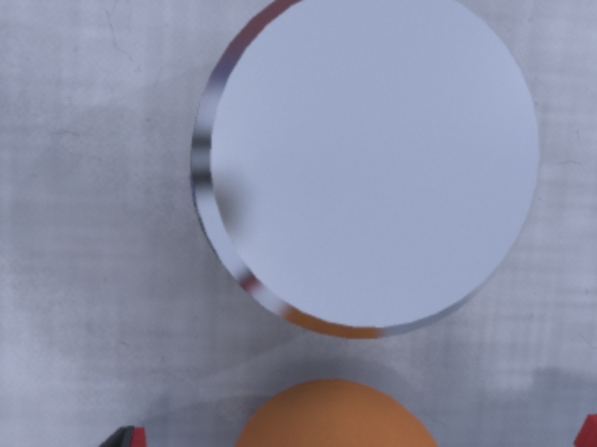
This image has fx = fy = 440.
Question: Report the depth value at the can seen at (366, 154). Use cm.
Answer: 10.4 cm.

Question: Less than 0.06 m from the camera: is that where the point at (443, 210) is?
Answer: Nope.

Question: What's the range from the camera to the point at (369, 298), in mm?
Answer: 105 mm.

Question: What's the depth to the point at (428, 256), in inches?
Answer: 4.3 in.

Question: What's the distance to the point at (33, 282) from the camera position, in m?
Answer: 0.116 m.

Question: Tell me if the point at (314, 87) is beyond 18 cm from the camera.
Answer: Nope.

